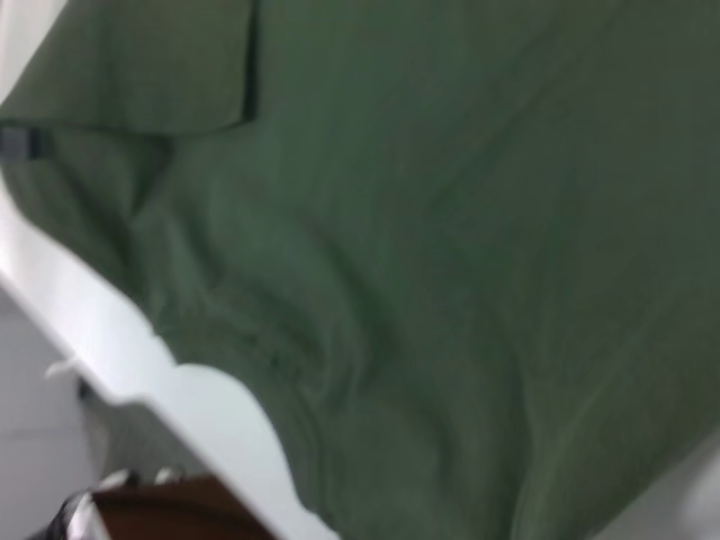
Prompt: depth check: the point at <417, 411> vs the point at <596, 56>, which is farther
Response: The point at <417, 411>

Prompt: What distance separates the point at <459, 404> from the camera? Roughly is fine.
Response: 0.26 m

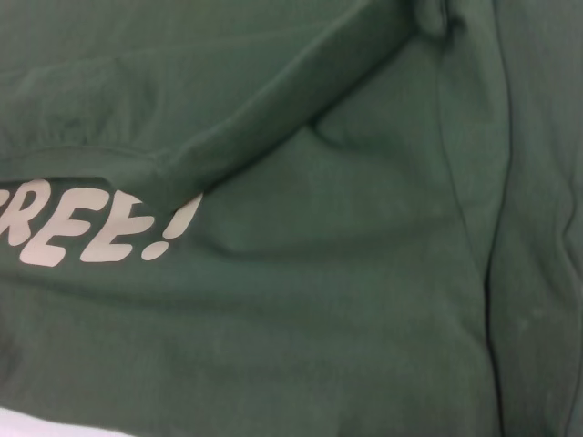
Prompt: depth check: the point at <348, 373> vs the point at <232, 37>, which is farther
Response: The point at <232, 37>

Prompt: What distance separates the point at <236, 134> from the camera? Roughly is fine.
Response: 0.26 m

